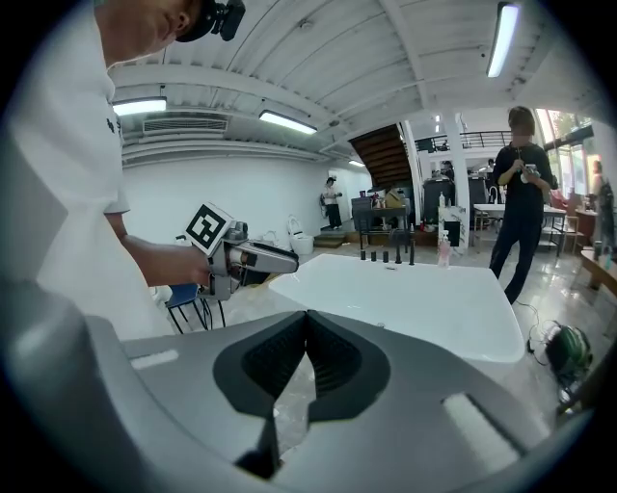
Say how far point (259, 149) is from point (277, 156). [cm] 63
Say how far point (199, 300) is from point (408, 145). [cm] 503
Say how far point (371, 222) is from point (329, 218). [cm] 168
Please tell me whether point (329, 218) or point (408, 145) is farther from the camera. point (329, 218)
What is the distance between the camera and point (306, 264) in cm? 138
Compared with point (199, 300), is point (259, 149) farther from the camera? yes
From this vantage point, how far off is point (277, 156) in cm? 325
